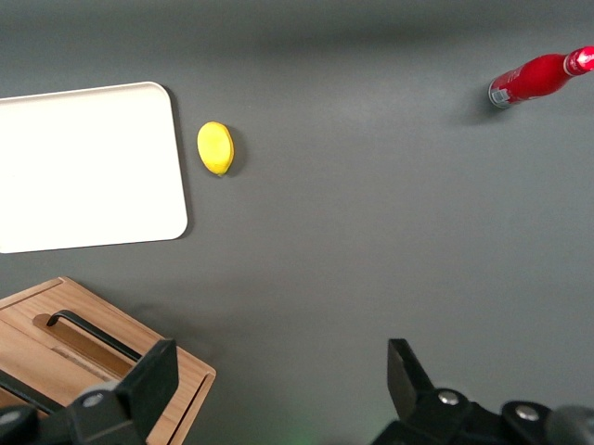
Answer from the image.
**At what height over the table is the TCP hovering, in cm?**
47.6

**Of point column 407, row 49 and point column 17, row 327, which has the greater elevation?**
point column 17, row 327

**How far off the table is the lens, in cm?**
62.0

